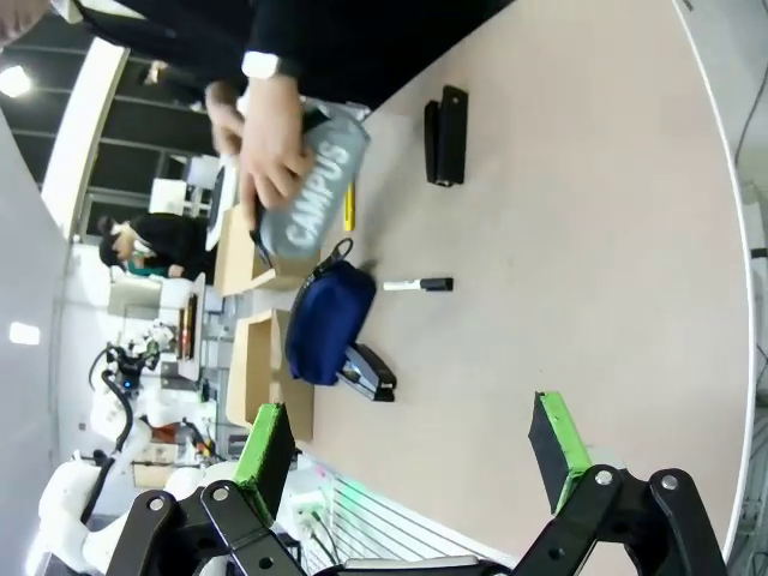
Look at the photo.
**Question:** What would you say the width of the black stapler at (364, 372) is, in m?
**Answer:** Approx. 0.051 m

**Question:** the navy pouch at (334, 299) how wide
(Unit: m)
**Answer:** Approx. 0.106 m

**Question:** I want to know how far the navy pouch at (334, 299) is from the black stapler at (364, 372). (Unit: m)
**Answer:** Approx. 0.115 m

